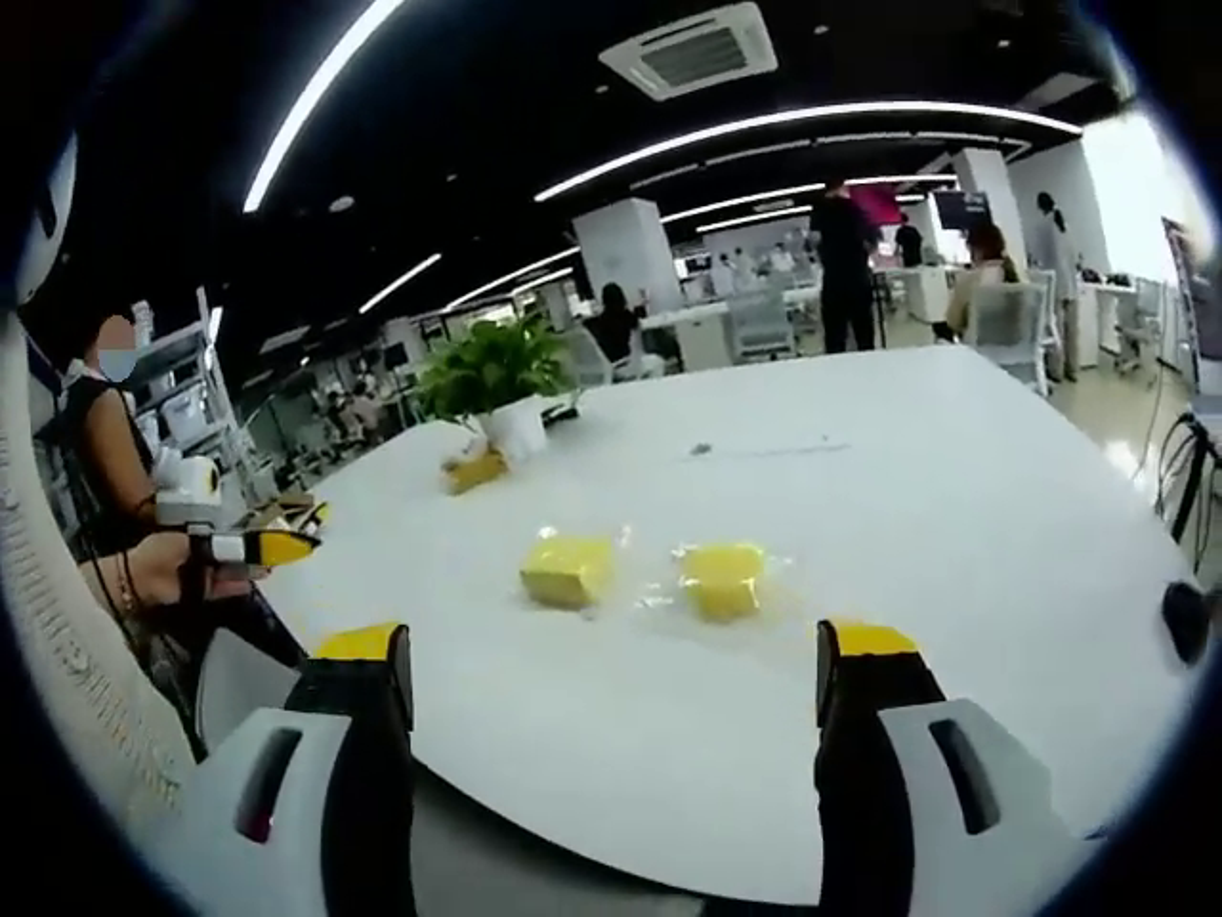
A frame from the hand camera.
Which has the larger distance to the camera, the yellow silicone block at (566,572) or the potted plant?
potted plant
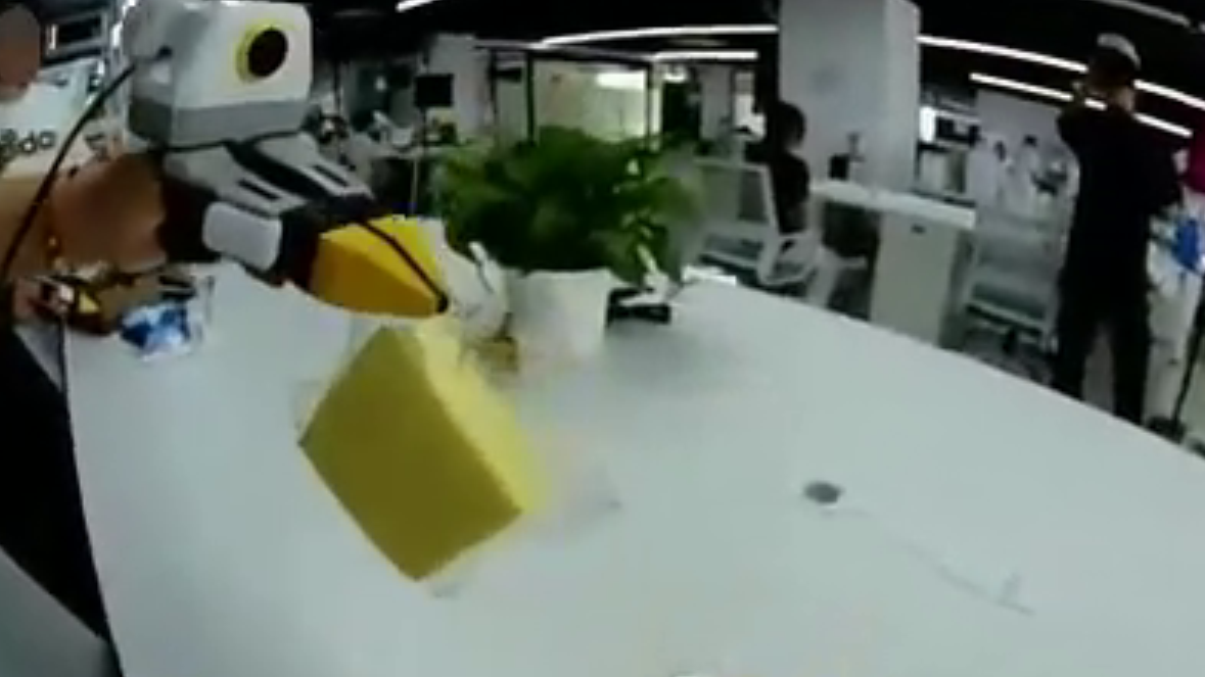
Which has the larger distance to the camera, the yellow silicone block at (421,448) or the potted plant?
potted plant
